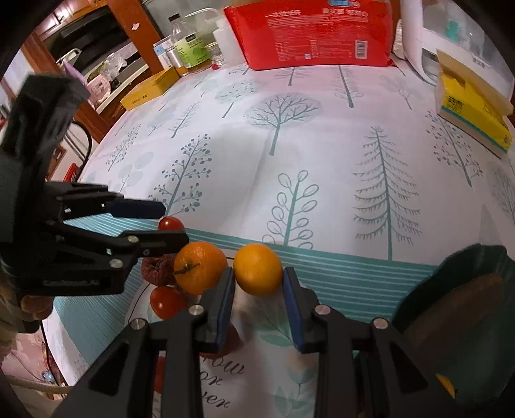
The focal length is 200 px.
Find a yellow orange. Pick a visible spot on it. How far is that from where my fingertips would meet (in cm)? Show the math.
Where the fingertips would meet: pixel (259, 275), depth ≈ 12.9 cm
Yellow orange: pixel (257, 269), depth ≈ 11.0 cm
Ahead = object depth − fingertip depth = 11.0 − 12.9 = -1.9 cm
Right of the fingertips ≈ -0.1 cm
Down from the fingertips ≈ -0.9 cm
Total distance = √(ahead² + right² + down²) = √((-1.9)² + (-0.1)² + (-0.9)²) = 2.1 cm
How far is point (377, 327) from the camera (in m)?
0.062
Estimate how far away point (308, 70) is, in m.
0.257
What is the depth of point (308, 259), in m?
0.135
